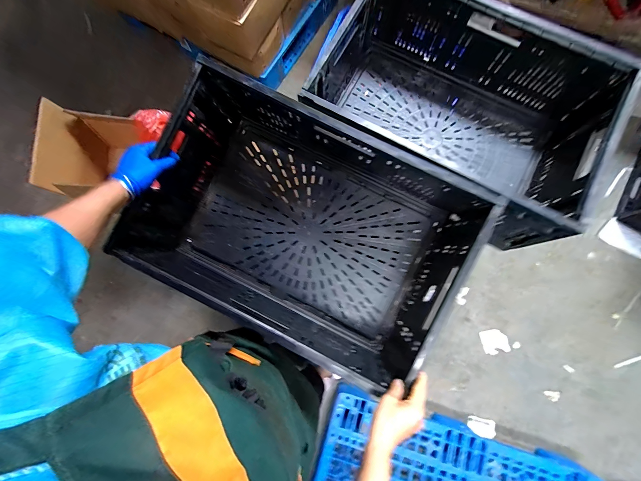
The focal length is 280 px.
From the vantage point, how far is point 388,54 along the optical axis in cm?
82.6

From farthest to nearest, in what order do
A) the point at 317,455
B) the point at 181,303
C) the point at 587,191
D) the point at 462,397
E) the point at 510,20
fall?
1. the point at 181,303
2. the point at 462,397
3. the point at 317,455
4. the point at 510,20
5. the point at 587,191

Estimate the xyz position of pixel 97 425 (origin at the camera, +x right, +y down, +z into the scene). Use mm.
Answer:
(-145, 121, 183)

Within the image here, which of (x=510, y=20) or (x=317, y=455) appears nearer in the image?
(x=510, y=20)

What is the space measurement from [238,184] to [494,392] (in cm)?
134.0

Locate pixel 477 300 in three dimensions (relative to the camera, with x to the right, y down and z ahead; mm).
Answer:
(708, 273, 1266)

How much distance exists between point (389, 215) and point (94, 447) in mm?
636

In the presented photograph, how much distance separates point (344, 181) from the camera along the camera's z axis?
699 mm

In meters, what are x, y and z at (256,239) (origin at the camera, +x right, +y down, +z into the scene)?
(-0.162, -0.002, 0.711)

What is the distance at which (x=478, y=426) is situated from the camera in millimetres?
1159

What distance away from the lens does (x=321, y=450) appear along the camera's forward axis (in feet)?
3.448

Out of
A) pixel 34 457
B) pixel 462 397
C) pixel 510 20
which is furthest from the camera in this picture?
pixel 462 397

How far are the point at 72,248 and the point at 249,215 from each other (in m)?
0.384

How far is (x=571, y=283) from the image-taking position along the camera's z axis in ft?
4.209

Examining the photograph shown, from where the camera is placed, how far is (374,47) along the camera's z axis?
2.694 ft

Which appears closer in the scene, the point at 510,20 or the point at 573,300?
the point at 510,20

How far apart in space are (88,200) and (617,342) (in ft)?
6.347

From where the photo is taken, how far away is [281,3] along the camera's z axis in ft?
3.698

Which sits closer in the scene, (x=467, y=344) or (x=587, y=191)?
(x=587, y=191)

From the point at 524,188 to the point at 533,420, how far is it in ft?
3.408

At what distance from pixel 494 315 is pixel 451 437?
1.773 ft

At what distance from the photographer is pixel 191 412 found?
0.745 feet

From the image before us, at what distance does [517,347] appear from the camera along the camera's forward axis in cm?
123.8
